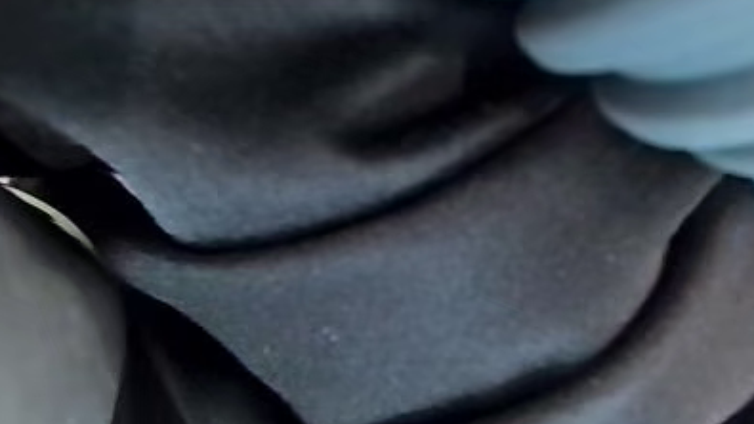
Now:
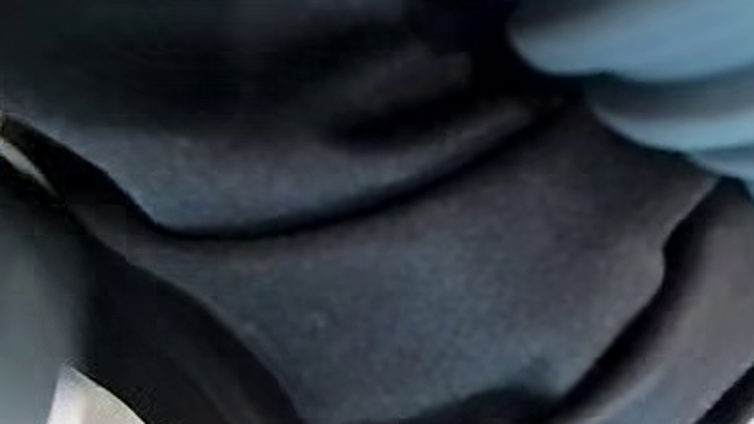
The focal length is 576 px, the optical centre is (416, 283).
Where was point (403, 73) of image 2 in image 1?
moved
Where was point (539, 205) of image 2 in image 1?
moved
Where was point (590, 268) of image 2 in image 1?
moved
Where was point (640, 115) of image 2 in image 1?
on the gripper
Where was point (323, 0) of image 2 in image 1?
moved
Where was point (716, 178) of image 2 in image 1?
on the gripper
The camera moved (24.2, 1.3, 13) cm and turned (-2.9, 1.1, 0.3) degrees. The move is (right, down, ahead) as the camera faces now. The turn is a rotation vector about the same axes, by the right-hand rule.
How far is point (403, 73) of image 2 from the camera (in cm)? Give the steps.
Match in image 1: it moved, so can't triangulate
Depth ~ 7.0 cm
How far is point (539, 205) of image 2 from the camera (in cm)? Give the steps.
Match in image 1: it moved, so can't triangulate
Depth ~ 7.3 cm
